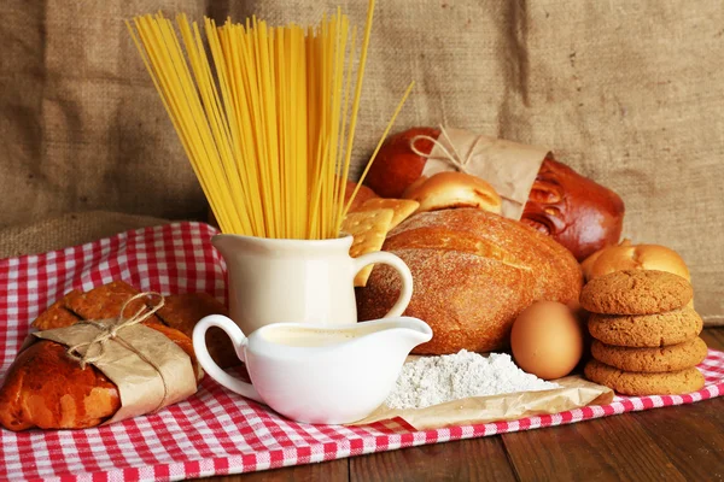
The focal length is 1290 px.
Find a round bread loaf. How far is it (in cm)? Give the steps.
Pixel: (471, 276)
Edges: (357, 293), (579, 269)
Apparent span = sqrt((579 - 357)**2 + (293 - 269)**2) = 223 px
Actual span ~ 16.3 cm
Depth = focal length * actual span / apparent span = 1290 * 16.3 / 223 = 94.3 cm
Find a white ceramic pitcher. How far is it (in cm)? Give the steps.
Pixel: (298, 280)
Edges: (231, 277), (412, 284)
Apparent span = sqrt((412 - 231)**2 + (284 - 277)**2) = 181 px
Actual span ~ 11.8 cm
Depth = focal length * actual span / apparent span = 1290 * 11.8 / 181 = 84.1 cm
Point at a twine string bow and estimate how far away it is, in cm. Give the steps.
Pixel: (115, 335)
Edges: (70, 357), (163, 304)
Apparent span = sqrt((163 - 70)**2 + (357 - 304)**2) = 107 px
Actual span ~ 6.8 cm
Depth = focal length * actual span / apparent span = 1290 * 6.8 / 107 = 82.0 cm
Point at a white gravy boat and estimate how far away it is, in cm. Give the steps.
Pixel: (316, 365)
Edges: (203, 365), (430, 339)
Apparent span = sqrt((430 - 203)**2 + (365 - 339)**2) = 228 px
Actual span ~ 13.6 cm
Depth = focal length * actual span / apparent span = 1290 * 13.6 / 228 = 76.9 cm
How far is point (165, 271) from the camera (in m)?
1.023
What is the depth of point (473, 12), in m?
1.191
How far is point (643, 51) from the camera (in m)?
1.176
